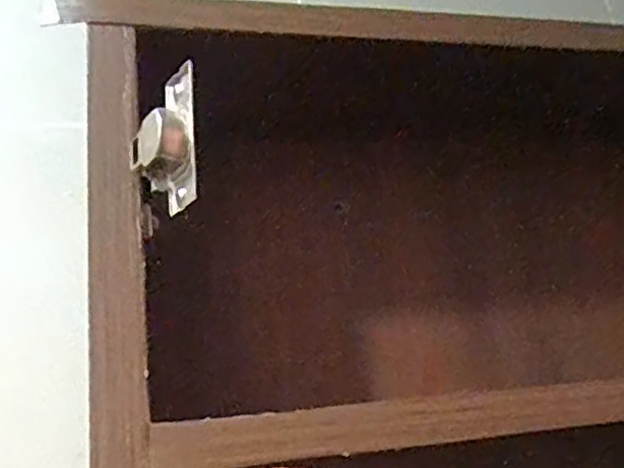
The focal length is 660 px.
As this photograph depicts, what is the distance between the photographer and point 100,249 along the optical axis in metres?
0.287

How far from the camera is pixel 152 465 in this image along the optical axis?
0.265 metres

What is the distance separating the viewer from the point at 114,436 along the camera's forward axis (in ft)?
0.868

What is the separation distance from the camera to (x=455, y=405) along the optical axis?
300 mm

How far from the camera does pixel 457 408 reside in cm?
29.9

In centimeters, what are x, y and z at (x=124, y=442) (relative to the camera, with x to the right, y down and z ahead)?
(-7.5, 8.3, 26.5)

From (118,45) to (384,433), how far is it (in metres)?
0.218

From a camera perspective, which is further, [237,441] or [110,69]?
[110,69]

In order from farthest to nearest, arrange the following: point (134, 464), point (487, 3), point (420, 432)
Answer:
point (487, 3), point (420, 432), point (134, 464)

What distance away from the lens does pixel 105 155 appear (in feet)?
0.984

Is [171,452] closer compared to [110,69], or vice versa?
[171,452]

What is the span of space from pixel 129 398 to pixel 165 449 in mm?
25

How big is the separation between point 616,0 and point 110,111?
801 millimetres

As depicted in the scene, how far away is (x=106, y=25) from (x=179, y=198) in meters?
0.108

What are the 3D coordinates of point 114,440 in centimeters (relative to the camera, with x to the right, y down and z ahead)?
(-7.9, 8.2, 26.4)

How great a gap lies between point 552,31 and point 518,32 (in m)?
0.021

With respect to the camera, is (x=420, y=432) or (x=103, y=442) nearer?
(x=103, y=442)

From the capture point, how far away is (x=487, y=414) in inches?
11.83

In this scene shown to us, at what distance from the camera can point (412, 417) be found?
294 millimetres

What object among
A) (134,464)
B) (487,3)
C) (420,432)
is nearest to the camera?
(134,464)

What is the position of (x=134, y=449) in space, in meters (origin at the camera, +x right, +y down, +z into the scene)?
(-0.071, 0.086, 0.264)

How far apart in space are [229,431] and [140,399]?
0.128ft

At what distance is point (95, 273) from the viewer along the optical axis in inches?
11.19
